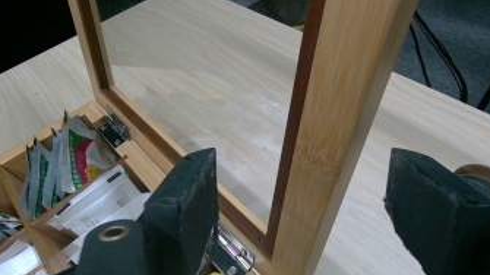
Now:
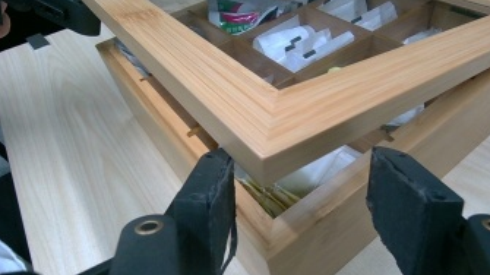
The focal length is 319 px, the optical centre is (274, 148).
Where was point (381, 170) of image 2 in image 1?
on the gripper
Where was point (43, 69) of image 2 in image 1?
out of view
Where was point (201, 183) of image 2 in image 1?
on the gripper
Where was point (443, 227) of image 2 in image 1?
on the gripper
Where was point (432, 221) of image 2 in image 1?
on the gripper
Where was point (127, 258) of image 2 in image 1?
on the gripper
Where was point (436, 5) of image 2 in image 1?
hidden
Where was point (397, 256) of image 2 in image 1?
on the gripper
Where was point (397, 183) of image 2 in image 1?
on the gripper
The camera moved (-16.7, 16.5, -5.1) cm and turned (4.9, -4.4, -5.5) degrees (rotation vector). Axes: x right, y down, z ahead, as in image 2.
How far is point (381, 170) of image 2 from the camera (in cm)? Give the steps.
In image 1: it moves with the camera, so can't triangulate
Depth by eye ~ 8.9 cm
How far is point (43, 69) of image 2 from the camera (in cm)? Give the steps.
In image 1: out of view, so can't triangulate
Depth by eye ~ 38.3 cm
